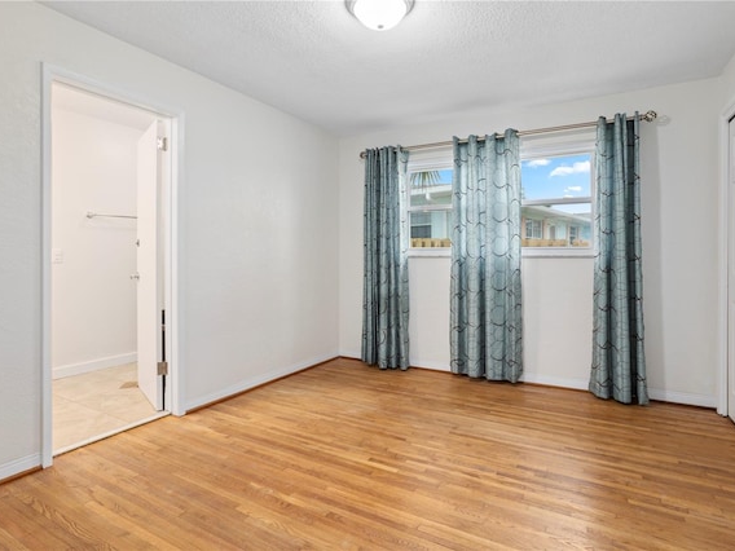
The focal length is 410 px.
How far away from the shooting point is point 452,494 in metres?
1.94

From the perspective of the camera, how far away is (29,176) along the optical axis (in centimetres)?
218

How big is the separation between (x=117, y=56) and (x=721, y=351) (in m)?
4.55

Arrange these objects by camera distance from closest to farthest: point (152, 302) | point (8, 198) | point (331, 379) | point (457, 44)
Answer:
point (8, 198) → point (457, 44) → point (152, 302) → point (331, 379)

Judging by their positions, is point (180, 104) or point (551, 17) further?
point (180, 104)

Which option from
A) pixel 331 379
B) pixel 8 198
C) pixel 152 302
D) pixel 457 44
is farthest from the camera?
pixel 331 379

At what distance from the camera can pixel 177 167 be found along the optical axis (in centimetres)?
294

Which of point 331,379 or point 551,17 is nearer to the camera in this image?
point 551,17

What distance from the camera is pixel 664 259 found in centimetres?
318

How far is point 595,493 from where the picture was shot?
194 centimetres

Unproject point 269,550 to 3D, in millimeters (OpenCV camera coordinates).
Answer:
(-376, 1062, 1593)

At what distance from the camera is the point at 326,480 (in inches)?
82.4

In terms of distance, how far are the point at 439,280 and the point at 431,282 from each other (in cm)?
9

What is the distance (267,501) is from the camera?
1919 mm

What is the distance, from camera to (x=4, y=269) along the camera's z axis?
6.89 feet

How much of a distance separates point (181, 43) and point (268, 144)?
1.16 m

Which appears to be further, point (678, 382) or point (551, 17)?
point (678, 382)

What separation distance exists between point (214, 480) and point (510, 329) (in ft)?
8.69

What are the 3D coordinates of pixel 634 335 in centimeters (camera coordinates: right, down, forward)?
(211, 47, 318)

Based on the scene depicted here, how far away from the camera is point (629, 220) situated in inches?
126

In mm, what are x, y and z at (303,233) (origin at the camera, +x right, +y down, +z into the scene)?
(-647, -428, 4184)

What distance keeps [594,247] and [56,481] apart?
3.88 metres

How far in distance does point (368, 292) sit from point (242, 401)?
168cm
